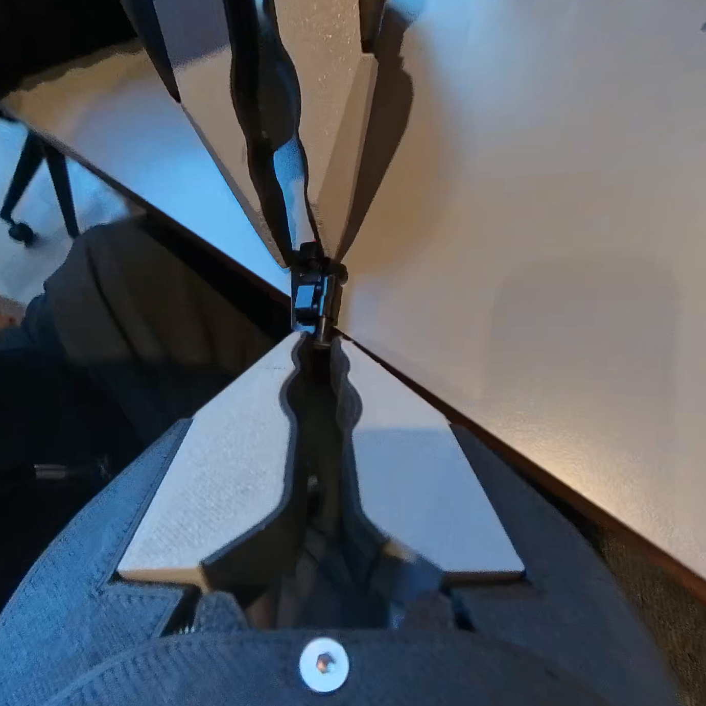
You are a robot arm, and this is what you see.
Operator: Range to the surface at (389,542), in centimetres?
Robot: 6.7 centimetres.
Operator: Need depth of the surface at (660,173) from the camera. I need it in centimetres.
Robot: 14.3 centimetres.
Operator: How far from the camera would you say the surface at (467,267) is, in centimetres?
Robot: 15.0 centimetres.
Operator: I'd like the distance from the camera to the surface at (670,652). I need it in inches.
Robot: 25.2 inches.
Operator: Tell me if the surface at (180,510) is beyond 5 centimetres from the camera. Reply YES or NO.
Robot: YES.
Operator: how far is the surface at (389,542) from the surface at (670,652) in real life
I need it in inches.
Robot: 34.0 inches.
